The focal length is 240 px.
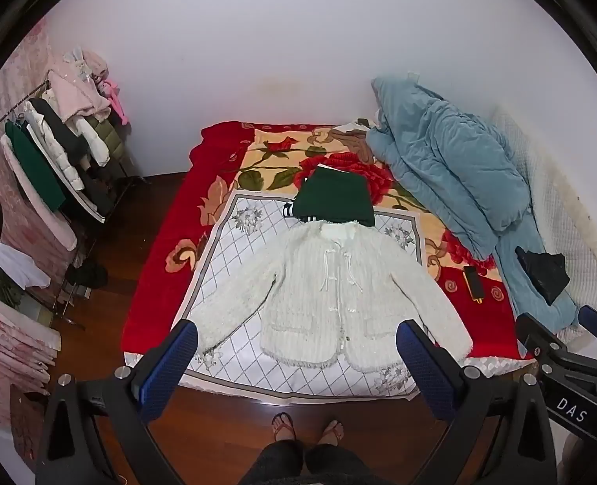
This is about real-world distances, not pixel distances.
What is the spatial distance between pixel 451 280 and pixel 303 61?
136.2 centimetres

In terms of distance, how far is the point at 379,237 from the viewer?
91.2cm

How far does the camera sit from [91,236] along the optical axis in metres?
1.34

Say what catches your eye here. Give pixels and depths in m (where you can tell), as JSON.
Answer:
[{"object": "red floral blanket", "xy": [156, 290], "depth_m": 0.773}, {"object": "white fluffy cardigan", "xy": [325, 294], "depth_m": 0.781}, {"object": "bunched blue quilt", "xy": [447, 168], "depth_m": 0.916}, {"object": "white patterned sheet", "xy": [231, 266], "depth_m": 0.848}, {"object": "black bag", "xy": [545, 275]}, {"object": "folded dark green garment", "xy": [336, 198], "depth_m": 0.983}]

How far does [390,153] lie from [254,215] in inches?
29.72

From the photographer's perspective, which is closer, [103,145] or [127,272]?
[103,145]

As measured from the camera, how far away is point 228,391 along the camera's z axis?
597 millimetres

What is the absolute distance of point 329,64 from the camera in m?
1.11

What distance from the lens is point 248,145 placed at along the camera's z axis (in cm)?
132.2

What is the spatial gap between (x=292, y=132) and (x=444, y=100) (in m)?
0.95

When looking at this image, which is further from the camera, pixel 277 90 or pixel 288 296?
pixel 277 90

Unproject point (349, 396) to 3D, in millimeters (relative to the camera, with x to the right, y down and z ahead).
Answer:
(161, 471, 618)

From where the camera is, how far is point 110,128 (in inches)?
44.71

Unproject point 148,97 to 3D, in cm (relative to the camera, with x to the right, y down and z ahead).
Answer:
(-107.4, -106.7, 124.8)

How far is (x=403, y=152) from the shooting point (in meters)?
1.05

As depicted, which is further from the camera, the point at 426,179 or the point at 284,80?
the point at 284,80

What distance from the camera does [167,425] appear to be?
2.564 ft

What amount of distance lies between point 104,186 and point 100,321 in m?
1.24
